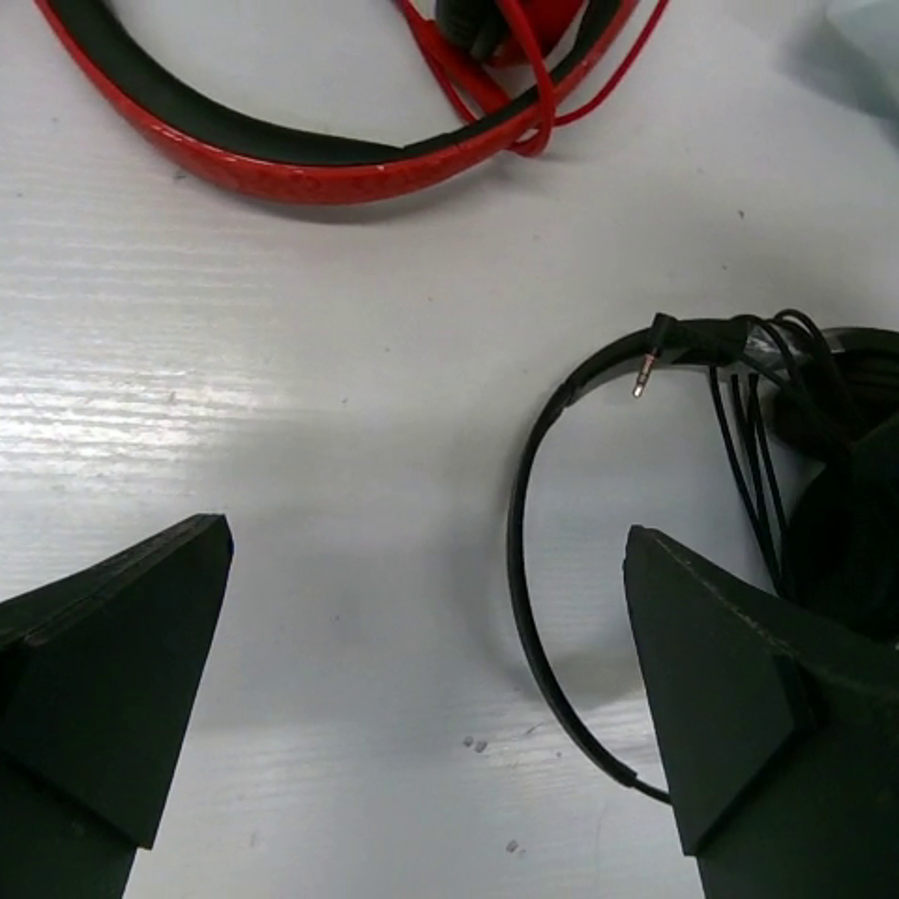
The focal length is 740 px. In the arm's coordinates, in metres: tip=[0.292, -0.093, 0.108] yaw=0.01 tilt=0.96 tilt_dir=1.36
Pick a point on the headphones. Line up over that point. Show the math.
Headphones: at (229, 148)
Where the gripper would land: (346, 519)
Offset right in the image ≈ -0.039 m
Offset up in the image ≈ 0.100 m
Image right, in the arm's axes = (cos(yaw), sin(yaw)) = (cos(0.01), sin(0.01)) = (1.000, 0.010)
Image up, in the arm's axes = (-sin(yaw), cos(yaw)) = (-0.010, 1.000)
Move = offset right × image right + offset up × image up = -0.039 × (1.000, 0.010) + 0.100 × (-0.010, 1.000) = (-0.040, 0.100) m
Target = tip + move = (0.292, -0.093) + (-0.040, 0.100) = (0.252, 0.007) m
Length of the move = √((-0.040)² + 0.100²) = 0.108 m
Lined up before the move (within 0.02 m)? 0.108 ≥ 0.02, so no
